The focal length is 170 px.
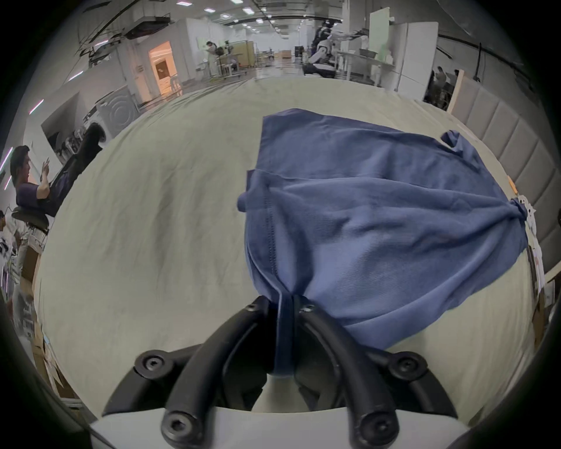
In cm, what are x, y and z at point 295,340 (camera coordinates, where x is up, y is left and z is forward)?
(-6.6, -0.9, 8.1)

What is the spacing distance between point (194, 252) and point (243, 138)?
23.5 cm

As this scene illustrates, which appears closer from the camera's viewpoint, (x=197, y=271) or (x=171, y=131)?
(x=197, y=271)

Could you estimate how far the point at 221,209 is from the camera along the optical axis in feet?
0.651

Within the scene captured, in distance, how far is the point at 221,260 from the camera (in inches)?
6.25

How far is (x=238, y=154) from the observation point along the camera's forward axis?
0.260 meters

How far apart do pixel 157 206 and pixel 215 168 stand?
0.110m

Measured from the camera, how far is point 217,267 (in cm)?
15.5

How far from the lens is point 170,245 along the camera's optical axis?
0.173m

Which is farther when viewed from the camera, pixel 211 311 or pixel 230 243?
pixel 230 243

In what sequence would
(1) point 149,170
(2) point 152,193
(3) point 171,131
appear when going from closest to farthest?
(2) point 152,193 < (1) point 149,170 < (3) point 171,131

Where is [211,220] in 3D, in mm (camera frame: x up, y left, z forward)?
(5, 83, 190)

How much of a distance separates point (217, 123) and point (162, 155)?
0.514ft

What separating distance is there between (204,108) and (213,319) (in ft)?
2.013

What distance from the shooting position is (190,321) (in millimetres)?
129

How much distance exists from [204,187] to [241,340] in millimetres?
212

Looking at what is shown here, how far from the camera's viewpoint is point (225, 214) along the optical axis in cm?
19.4

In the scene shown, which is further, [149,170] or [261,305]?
[149,170]

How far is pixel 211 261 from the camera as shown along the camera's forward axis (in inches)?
6.27

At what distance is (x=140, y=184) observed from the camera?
0.242 metres

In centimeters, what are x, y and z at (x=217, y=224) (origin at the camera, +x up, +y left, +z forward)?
(0.1, 7.4, 18.7)

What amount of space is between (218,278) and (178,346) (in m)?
0.087

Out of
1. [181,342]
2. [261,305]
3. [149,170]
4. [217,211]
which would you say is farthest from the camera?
[149,170]
